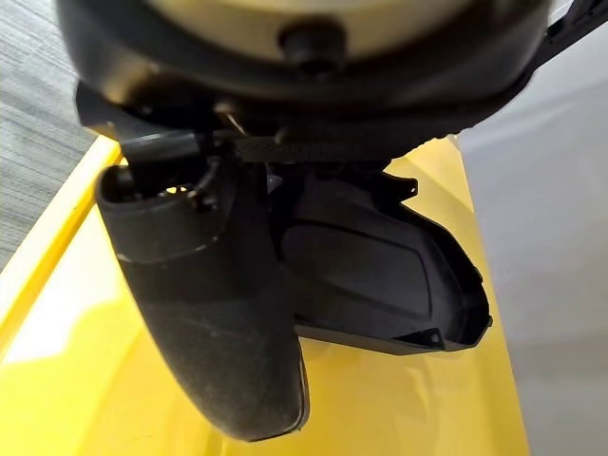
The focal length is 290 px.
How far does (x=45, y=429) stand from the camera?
10.7cm

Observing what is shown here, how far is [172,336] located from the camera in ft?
0.217

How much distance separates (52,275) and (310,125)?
0.462 ft

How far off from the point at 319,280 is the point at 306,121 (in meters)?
0.133

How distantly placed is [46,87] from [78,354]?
92.7 centimetres

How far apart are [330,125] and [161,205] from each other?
0.119 ft

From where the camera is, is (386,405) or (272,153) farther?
(386,405)

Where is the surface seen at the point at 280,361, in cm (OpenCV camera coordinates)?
(-0.6, 3.3, 7.6)

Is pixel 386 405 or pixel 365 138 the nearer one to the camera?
pixel 365 138

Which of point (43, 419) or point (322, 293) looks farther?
point (322, 293)

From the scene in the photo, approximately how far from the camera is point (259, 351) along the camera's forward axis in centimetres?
7.1

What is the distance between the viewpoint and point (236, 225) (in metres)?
0.060

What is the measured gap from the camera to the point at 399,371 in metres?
0.224

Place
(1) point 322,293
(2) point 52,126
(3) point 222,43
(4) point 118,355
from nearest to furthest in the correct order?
(3) point 222,43 < (4) point 118,355 < (1) point 322,293 < (2) point 52,126

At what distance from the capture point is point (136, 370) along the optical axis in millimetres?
131

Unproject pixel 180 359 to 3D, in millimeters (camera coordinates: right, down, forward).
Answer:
(-30, 30, 70)

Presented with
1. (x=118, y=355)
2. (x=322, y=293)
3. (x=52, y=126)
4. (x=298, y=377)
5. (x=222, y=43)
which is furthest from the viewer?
(x=52, y=126)

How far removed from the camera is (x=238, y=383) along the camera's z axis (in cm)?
7.4

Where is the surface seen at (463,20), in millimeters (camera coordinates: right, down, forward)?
(25, -33, 44)

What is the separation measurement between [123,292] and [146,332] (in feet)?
0.076

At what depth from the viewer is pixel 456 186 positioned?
0.476m

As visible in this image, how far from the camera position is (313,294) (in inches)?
6.84

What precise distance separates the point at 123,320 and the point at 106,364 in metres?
0.020
